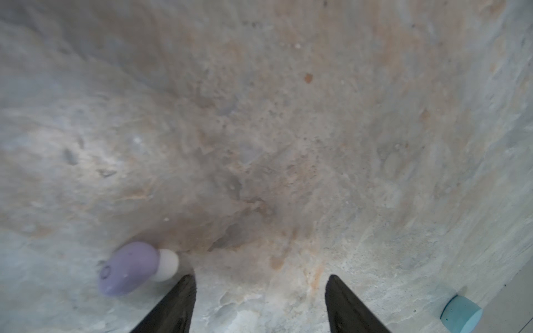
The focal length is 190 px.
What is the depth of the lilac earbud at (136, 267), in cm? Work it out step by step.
Real size ≈ 1.6 cm
Edges: (128, 244), (142, 283)
Apparent size = √((142 − 128)² + (283 − 244)²) = 41 px
Distance from the camera = focal length × real size ÷ apparent size = 190 × 1.6 ÷ 41 = 7.4 cm
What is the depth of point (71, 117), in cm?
5.8
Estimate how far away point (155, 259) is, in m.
0.08
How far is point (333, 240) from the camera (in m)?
0.13
